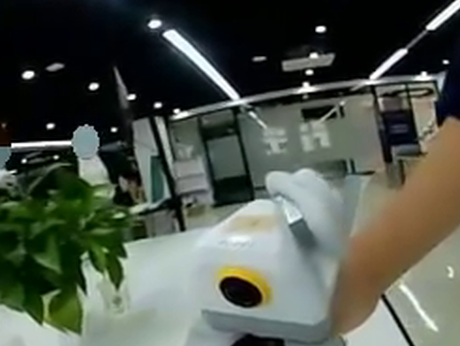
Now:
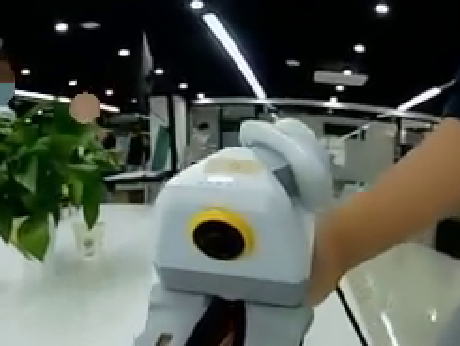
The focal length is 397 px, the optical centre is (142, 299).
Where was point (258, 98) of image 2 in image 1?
[233, 100]
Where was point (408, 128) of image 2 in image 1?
[384, 95]
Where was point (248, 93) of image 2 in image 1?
[222, 97]
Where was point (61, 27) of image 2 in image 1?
[27, 75]
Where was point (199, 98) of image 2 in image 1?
[176, 113]
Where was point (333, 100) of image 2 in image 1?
[305, 85]
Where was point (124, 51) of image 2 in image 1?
[94, 85]
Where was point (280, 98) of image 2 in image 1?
[254, 96]
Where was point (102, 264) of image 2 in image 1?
[132, 315]
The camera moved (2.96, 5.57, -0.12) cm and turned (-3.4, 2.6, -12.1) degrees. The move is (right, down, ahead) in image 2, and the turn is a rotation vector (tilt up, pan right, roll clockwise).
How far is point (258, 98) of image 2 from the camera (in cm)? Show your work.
In image 1: (233, 100)
Lens distortion: too large to triangulate
Estimated depth ≈ 490.8 cm
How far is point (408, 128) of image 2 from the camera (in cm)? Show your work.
In image 1: (384, 95)
Lens distortion: too large to triangulate
Estimated depth ≈ 436.4 cm
